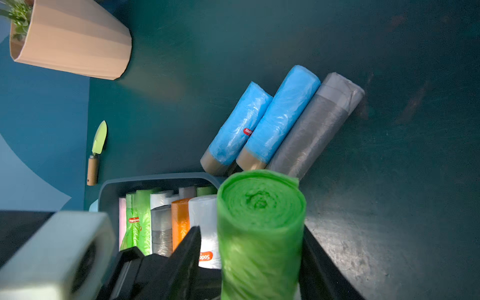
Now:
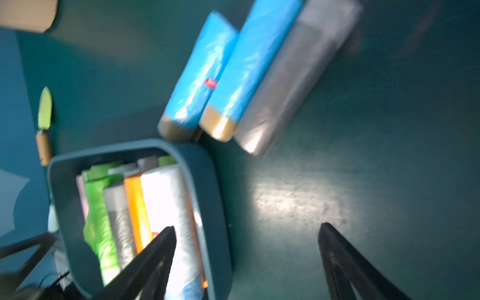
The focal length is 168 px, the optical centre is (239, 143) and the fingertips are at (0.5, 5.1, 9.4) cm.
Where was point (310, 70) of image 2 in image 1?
[327, 129]
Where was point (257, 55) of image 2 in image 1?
[286, 115]
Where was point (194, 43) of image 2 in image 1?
[237, 102]
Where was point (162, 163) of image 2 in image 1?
[200, 192]
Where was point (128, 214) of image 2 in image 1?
[171, 235]
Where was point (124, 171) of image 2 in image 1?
[164, 197]
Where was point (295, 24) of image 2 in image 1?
[315, 96]
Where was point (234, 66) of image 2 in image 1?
[267, 121]
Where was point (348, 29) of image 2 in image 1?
[356, 103]
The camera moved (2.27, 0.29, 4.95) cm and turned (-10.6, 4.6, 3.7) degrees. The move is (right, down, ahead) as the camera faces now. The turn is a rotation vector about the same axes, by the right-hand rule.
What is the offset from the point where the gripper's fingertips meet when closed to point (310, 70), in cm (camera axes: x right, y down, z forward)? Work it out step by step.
Match in image 1: (327, 129)
Lens distortion: small, but non-square pixels can throw off triangulation
Estimated depth ≈ 15.0 cm
Right of the camera ≈ 6.4 cm
Down from the camera ≈ -6.1 cm
Offset = (right, down, depth) − fingertips = (6.4, -6.1, 15.0) − (0.5, 5.1, 9.4) = (5.9, -11.2, 5.6) cm
If I closed now, would that point be between the fingertips? no
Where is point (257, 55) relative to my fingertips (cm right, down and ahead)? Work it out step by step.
Match in image 1: (286, 115)
Lens distortion: small, but non-square pixels can throw off triangulation
Estimated depth ≈ 16.6 cm
Right of the camera ≈ 1.8 cm
Down from the camera ≈ -8.1 cm
Offset = (right, down, depth) − fingertips = (1.8, -8.1, 16.6) − (0.5, 5.1, 9.4) = (1.3, -13.2, 7.2) cm
If I closed now, would that point be between the fingertips? no
